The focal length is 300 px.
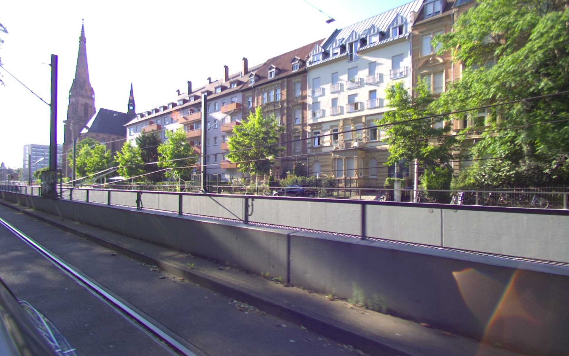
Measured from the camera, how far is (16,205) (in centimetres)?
1836

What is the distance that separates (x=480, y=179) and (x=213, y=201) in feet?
61.2

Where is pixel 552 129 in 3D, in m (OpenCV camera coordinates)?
(14.61, -2.46, 15.86)

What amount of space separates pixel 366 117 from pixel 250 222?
68.8 ft

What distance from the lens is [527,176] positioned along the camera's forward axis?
18.9m

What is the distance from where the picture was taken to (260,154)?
28464mm

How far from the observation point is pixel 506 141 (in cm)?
2068

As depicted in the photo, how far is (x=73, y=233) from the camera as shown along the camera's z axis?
8478mm

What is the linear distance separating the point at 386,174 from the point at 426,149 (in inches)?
519

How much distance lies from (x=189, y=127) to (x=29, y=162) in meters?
36.0

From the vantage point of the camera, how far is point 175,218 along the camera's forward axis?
21.3 meters

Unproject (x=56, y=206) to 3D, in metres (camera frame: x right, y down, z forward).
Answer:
(-9.13, 1.19, 12.08)

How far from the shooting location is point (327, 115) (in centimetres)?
3494

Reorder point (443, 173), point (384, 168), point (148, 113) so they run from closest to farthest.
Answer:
point (443, 173)
point (384, 168)
point (148, 113)

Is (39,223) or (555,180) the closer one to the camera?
(39,223)

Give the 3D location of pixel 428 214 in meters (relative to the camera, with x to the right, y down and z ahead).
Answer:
(5.03, 1.25, 10.05)

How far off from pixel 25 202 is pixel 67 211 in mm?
9052

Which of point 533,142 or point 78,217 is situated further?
point 533,142

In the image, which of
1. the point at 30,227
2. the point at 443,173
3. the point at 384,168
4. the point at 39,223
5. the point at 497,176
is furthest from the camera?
the point at 384,168

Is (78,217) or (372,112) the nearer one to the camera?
(78,217)

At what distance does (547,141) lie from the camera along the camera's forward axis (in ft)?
60.6

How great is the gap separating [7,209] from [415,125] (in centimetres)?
2380

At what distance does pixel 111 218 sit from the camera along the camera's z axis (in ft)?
25.9
